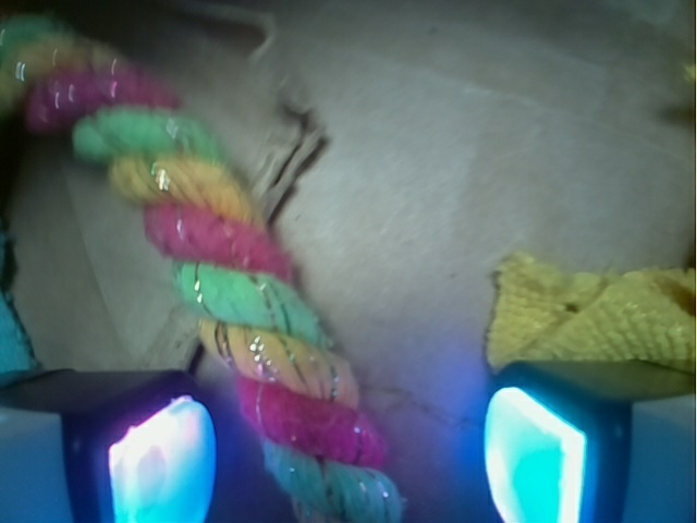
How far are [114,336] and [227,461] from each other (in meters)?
0.033

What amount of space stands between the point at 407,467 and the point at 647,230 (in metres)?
0.060

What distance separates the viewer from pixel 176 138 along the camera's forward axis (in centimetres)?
5.4

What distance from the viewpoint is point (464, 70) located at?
0.219 ft

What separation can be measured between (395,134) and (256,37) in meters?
0.035

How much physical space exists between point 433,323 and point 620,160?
0.147 ft

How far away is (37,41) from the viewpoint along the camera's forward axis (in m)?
0.052

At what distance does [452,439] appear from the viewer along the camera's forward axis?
63 millimetres

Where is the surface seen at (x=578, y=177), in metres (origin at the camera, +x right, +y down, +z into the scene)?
(0.044, -0.016, 0.062)

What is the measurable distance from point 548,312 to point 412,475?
3.8cm

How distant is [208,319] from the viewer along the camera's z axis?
2.16 inches

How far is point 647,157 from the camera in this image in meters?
0.060

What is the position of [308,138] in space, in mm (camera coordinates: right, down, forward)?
(-4, -24, 68)

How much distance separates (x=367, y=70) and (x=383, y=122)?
0.46 inches

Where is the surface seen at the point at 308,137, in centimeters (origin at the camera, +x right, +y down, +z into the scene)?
(-0.4, -2.5, 6.8)

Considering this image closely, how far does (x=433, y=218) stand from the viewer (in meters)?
0.065

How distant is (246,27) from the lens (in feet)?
0.234

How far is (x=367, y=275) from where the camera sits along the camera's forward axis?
6.5 cm
